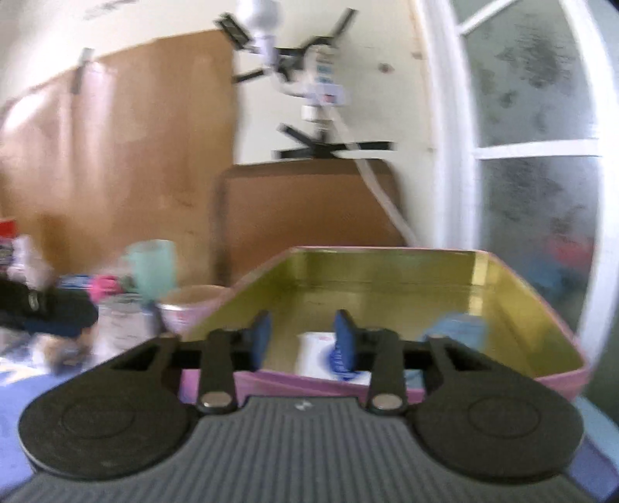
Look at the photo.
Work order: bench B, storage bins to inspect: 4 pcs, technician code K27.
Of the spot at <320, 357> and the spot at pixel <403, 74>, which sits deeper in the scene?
spot at pixel <403, 74>
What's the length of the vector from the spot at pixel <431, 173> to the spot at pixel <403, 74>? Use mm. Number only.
228
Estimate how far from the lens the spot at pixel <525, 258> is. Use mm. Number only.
365
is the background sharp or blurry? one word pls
Blurry
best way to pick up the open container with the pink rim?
Grip one side wall near the rim and lift slowly, keeping it level so the contents don't shift.
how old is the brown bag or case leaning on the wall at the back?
Can't tell its age from a photo.
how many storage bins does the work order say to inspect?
4 pcs
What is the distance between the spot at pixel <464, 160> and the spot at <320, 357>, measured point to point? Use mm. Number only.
495
